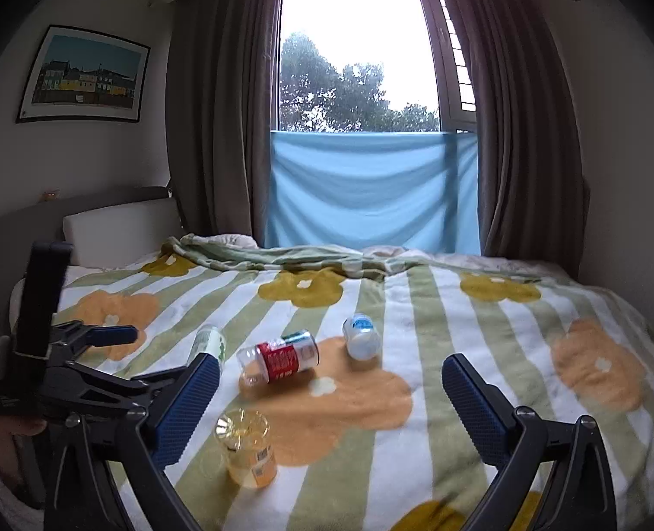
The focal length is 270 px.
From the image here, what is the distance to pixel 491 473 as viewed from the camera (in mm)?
175

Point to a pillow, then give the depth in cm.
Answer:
[116,228], 82.4 cm

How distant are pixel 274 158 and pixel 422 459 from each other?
1.314m

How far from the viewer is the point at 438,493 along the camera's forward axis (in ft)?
0.553

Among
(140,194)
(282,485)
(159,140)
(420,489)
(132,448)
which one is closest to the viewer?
(132,448)

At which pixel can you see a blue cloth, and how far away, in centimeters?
[371,194], 120.8 centimeters

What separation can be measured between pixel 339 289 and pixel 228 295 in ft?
0.976

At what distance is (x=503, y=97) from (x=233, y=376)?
1325 mm

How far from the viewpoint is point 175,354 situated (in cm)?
43.2

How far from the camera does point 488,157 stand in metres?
0.903

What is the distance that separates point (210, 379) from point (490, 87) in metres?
1.320

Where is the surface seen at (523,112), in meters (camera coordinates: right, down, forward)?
(0.840, -0.678, 0.759)

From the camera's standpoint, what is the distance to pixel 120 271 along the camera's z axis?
2.260 ft

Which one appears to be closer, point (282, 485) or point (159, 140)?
point (282, 485)

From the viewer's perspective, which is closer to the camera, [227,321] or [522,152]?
[227,321]

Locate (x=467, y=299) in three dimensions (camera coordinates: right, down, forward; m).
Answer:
(0.324, 0.075, 0.547)

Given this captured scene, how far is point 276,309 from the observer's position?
0.618 metres

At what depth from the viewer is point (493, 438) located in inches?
2.32

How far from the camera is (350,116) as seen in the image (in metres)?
1.165
